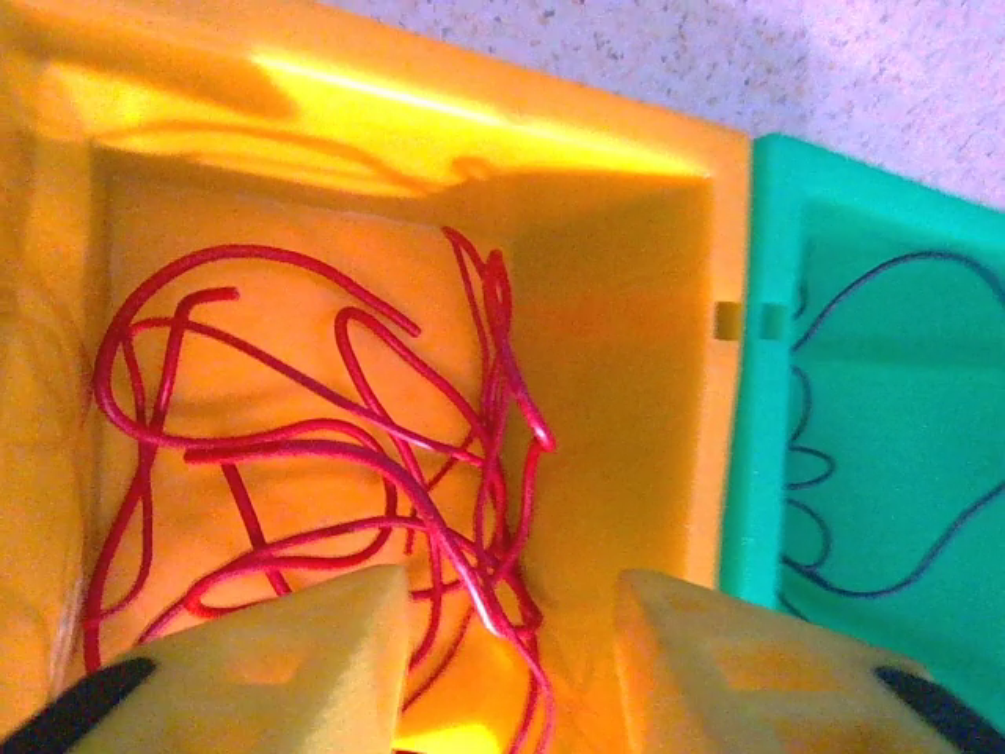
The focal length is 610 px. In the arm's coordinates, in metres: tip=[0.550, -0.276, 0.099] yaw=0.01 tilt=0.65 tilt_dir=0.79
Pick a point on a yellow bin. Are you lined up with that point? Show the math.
Yellow bin: at (168, 129)
Going straight down, the gripper lands at: (377, 499)
Offset right in the picture: about -0.046 m
Offset up in the picture: about 0.073 m
Picture right, in the arm's axes = (cos(yaw), sin(yaw)) = (cos(0.01), sin(0.01)) = (1.000, 0.010)
Picture up, in the arm's axes = (-sin(yaw), cos(yaw)) = (-0.010, 1.000)
Move = offset right * picture right + offset up * picture up = -0.046 * (1.000, 0.010) + 0.073 * (-0.010, 1.000) = (-0.047, 0.073) m
Target = tip + move = (0.550, -0.276) + (-0.047, 0.073) = (0.503, -0.203) m
Length of the move = sqrt((-0.047)^2 + 0.073^2) = 0.087 m
Lined up (within 0.02 m)? 0.087 >= 0.02, so no
